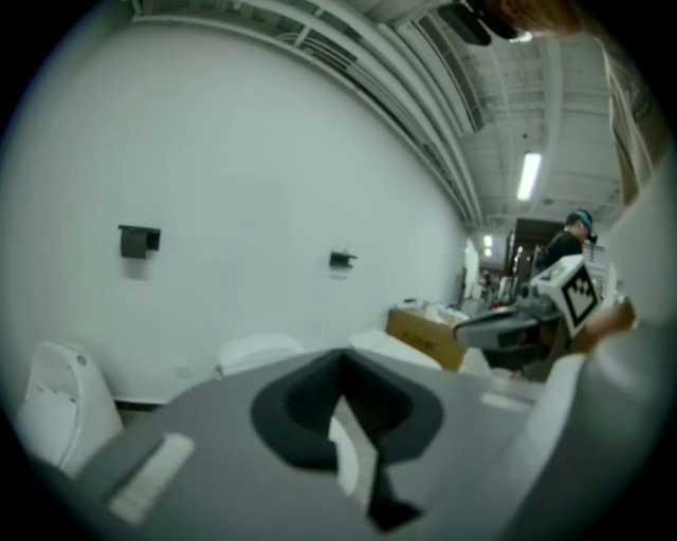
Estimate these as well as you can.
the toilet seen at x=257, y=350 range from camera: 571 mm
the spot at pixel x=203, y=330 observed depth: 648 mm
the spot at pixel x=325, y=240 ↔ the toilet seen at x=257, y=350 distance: 739 mm
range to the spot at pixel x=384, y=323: 1652 mm
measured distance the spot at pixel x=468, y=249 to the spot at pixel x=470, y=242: 328 mm
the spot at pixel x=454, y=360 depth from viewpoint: 1095 mm
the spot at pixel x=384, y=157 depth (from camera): 1253 mm
